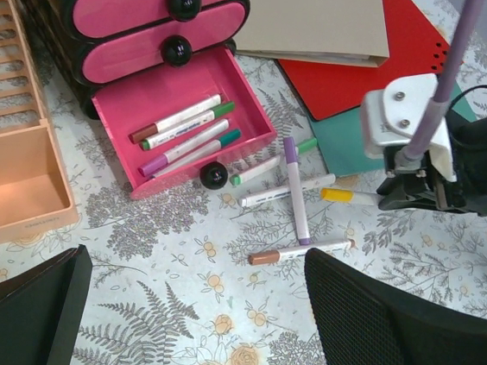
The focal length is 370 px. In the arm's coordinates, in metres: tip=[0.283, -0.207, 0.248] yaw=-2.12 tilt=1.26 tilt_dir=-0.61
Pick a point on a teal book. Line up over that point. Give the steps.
Teal book: pixel (337, 131)
Going straight down, the gripper lands at: (157, 312)
Error right in the picture ≈ 0.217 m
Error up in the picture ≈ 0.223 m
Picture right, in the arm's axes = (cos(yaw), sin(yaw)) = (cos(-2.12), sin(-2.12)) = (-0.522, -0.853)
Picture up, in the arm's axes = (-sin(yaw), cos(yaw)) = (0.853, -0.522)
Move = error right × picture right + error up × picture up = 0.217 × (-0.522, -0.853) + 0.223 × (0.853, -0.522) = (0.077, -0.302) m
Goal = tip + move = (0.283, -0.207) + (0.077, -0.302) = (0.360, -0.509) m
Distance to move = √(0.077² + (-0.302)²) = 0.312 m
Lined up before the move (within 0.02 m)? 0.312 ≥ 0.02, so no
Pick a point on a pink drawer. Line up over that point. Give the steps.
Pink drawer: pixel (138, 99)
Going straight down, the gripper lands at: (157, 312)
Error right in the picture ≈ -0.033 m
Error up in the picture ≈ 0.233 m
Picture right, in the arm's axes = (cos(yaw), sin(yaw)) = (cos(-2.12), sin(-2.12)) = (-0.522, -0.853)
Picture up, in the arm's axes = (-sin(yaw), cos(yaw)) = (0.853, -0.522)
Move = error right × picture right + error up × picture up = -0.033 × (-0.522, -0.853) + 0.233 × (0.853, -0.522) = (0.216, -0.093) m
Goal = tip + move = (0.283, -0.207) + (0.216, -0.093) = (0.499, -0.300) m
Distance to move = √(0.216² + (-0.093)²) = 0.235 m
Lined up before the move (within 0.02 m)? 0.235 ≥ 0.02, so no
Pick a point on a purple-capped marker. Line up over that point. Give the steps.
Purple-capped marker: pixel (288, 142)
Going straight down, the gripper lands at: (157, 312)
Error right in the picture ≈ 0.139 m
Error up in the picture ≈ 0.185 m
Picture right, in the arm's axes = (cos(yaw), sin(yaw)) = (cos(-2.12), sin(-2.12)) = (-0.522, -0.853)
Picture up, in the arm's axes = (-sin(yaw), cos(yaw)) = (0.853, -0.522)
Move = error right × picture right + error up × picture up = 0.139 × (-0.522, -0.853) + 0.185 × (0.853, -0.522) = (0.085, -0.215) m
Goal = tip + move = (0.283, -0.207) + (0.085, -0.215) = (0.368, -0.422) m
Distance to move = √(0.085² + (-0.215)²) = 0.231 m
Lined up before the move (within 0.02 m)? 0.231 ≥ 0.02, so no
